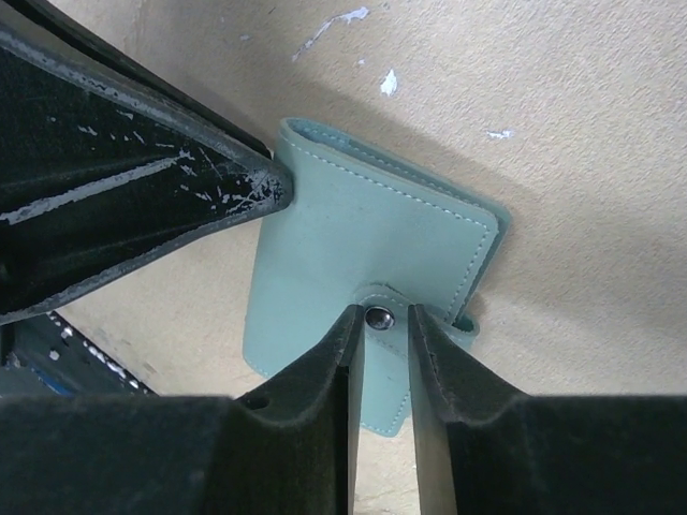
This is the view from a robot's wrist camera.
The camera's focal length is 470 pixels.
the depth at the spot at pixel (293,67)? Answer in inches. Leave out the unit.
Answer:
6.1
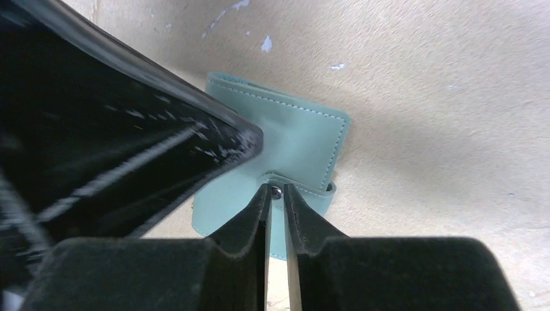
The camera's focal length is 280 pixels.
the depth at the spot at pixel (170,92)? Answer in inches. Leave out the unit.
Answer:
3.2
